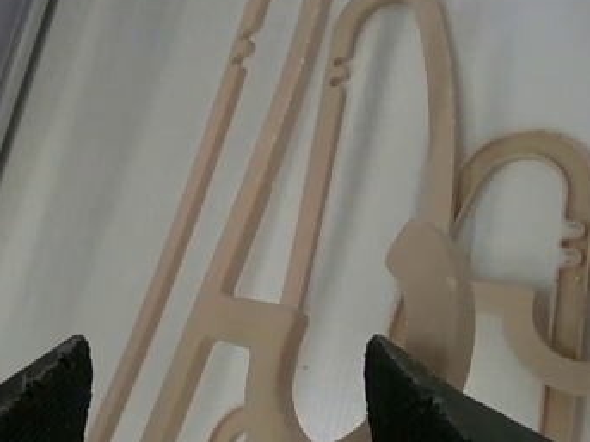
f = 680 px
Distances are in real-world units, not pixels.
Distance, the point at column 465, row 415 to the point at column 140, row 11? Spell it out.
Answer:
sixty-two centimetres
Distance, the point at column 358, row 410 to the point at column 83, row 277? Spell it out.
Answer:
thirty centimetres
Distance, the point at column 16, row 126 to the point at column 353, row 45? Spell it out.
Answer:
forty-two centimetres
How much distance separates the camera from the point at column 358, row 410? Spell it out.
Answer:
forty centimetres
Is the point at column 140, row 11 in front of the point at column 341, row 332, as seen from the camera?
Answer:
nope
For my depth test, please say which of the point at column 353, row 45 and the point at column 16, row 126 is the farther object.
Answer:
the point at column 16, row 126
